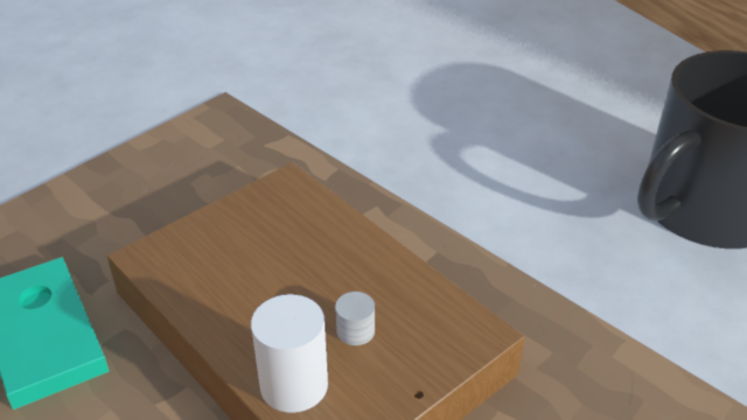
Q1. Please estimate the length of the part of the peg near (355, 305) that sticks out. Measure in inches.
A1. 0.7 inches.

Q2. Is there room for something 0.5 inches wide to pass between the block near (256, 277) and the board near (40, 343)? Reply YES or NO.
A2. YES.

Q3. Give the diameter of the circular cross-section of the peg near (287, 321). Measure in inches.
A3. 1.2 inches.

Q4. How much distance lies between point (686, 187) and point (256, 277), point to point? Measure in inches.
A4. 10.1 inches.

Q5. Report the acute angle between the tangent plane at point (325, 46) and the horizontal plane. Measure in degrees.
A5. 0°.

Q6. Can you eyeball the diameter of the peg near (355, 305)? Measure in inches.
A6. 0.7 inches.

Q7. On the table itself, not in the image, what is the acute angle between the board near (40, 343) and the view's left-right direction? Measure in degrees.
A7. 60°.

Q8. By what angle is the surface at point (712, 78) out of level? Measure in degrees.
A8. 90°.

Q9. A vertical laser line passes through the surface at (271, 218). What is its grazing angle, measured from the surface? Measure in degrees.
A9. 90°.

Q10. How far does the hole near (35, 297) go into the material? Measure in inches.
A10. 0.2 inches.

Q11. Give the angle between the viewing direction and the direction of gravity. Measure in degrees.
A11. 49°.

